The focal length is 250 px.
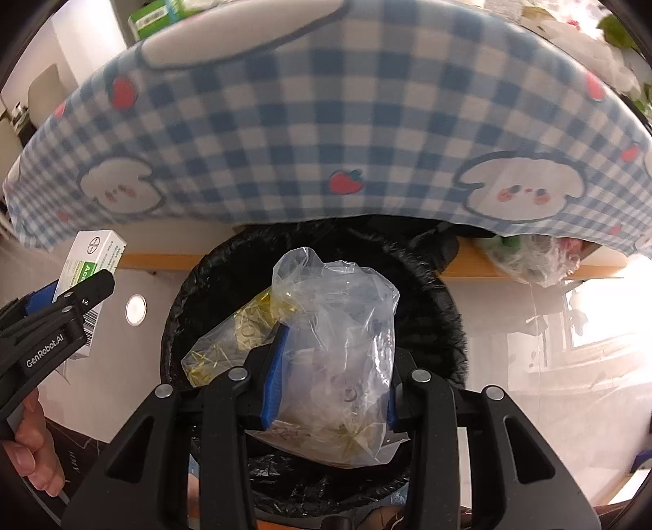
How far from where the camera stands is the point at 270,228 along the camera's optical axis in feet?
0.784

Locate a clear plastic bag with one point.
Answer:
[338, 346]

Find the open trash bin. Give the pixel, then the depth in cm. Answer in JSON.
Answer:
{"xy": [431, 285], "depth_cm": 21.0}

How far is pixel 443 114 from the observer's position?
10.3cm

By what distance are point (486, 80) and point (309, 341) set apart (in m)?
0.145

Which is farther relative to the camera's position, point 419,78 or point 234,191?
point 234,191

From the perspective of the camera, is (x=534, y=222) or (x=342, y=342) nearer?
(x=342, y=342)

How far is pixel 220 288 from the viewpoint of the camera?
25.0 centimetres

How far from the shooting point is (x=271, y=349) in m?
0.091

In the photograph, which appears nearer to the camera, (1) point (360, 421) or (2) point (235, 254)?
(1) point (360, 421)

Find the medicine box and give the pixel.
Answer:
[96, 252]

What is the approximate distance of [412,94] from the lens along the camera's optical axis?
0.096 m

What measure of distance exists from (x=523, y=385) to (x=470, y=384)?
0.152m

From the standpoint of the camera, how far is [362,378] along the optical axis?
0.086 metres

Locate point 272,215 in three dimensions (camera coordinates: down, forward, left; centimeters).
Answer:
(-4.0, 19.4, 4.8)

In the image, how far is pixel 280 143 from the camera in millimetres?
130

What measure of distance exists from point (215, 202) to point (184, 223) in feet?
0.427

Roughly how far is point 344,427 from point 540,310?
61.9 centimetres

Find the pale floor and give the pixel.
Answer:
(529, 399)

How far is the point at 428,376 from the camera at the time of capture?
0.242 feet

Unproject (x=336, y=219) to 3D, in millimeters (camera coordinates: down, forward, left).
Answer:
(-43, 232, -4)
